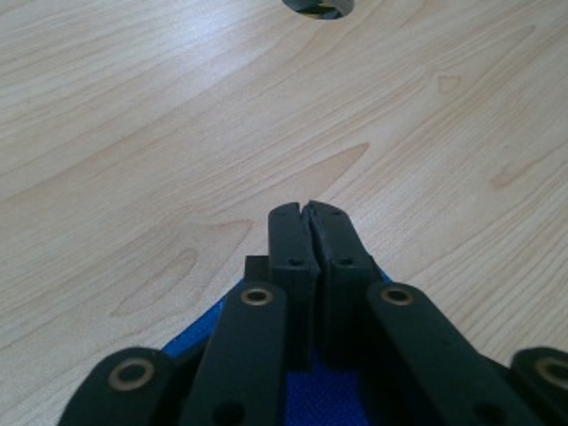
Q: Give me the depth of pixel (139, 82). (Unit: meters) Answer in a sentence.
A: Seen from the camera, pixel (139, 82) lies at a depth of 0.183 meters.
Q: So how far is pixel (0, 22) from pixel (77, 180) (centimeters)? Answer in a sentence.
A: distance from pixel (0, 22) to pixel (77, 180) is roughly 11.0 centimeters
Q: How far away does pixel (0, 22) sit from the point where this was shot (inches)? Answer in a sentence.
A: The range from the camera to pixel (0, 22) is 7.4 inches.
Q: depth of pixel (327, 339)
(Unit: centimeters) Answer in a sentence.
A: Pixel (327, 339) sits 8.2 centimeters from the camera.
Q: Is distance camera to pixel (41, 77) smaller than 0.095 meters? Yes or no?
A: no
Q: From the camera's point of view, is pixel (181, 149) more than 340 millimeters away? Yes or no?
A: no
